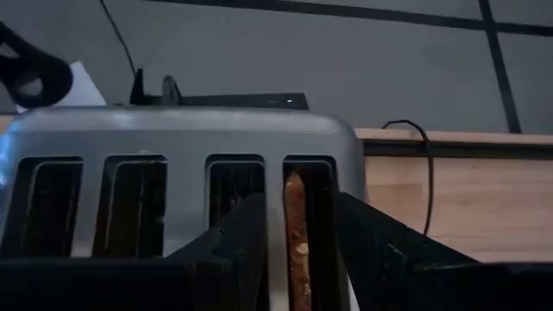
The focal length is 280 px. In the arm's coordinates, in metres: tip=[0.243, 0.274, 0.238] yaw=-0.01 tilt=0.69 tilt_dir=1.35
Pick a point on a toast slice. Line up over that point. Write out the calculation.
Toast slice: pixel (296, 233)
Going straight down, the gripper lands at: (280, 221)
Error right in the picture ~ 0.009 m
Error up in the picture ~ -0.007 m
Picture right, in the arm's axes = (cos(yaw), sin(yaw)) = (cos(-0.01), sin(-0.01)) = (1.000, -0.010)
Picture up, in the arm's axes = (-sin(yaw), cos(yaw)) = (0.010, 1.000)
Move = error right * picture right + error up * picture up = 0.009 * (1.000, -0.010) + (-0.007) * (0.010, 1.000) = (0.009, -0.007) m
New position = tip + move = (0.243, 0.274) + (0.009, -0.007) = (0.252, 0.267) m
Length of the move = sqrt(0.009**2 + (-0.007)**2) = 0.011 m
Already lined up (within 0.02 m)? 0.011 < 0.02, so yes
